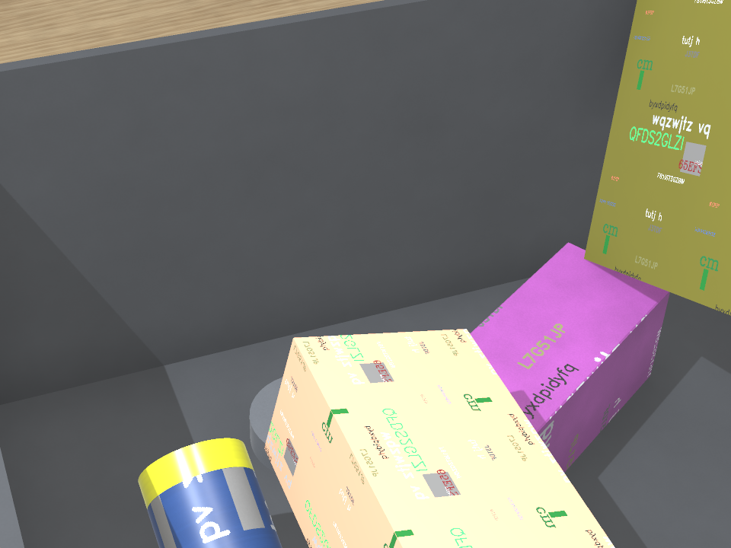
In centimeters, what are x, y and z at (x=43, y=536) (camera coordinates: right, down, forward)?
(-16.9, 13.8, 69.2)

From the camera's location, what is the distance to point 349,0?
271.0cm

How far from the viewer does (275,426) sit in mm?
610

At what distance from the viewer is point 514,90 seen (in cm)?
75.9

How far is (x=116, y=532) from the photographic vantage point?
2.282ft

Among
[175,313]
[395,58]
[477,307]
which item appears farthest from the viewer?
[477,307]

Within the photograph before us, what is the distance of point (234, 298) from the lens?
77.9 centimetres

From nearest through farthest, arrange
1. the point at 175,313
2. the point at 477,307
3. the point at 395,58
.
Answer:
the point at 395,58 < the point at 175,313 < the point at 477,307

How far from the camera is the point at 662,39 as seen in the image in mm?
721

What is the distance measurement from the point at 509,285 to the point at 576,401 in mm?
173

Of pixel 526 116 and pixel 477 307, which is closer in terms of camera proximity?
pixel 526 116

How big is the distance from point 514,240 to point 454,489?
1.082ft

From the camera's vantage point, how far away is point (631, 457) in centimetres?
74.7

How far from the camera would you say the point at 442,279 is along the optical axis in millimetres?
835

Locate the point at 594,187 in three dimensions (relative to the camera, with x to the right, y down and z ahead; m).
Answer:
(0.144, -0.054, 0.834)

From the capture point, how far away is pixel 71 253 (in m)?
0.715

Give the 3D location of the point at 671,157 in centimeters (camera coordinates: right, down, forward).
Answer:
(16.2, -6.2, 70.2)

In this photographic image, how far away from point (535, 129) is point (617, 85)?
5.5 cm

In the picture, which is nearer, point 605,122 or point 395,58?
point 395,58

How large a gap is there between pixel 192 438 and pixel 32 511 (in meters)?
0.097

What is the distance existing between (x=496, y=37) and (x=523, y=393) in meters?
0.198

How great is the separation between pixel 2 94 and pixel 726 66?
1.177 ft
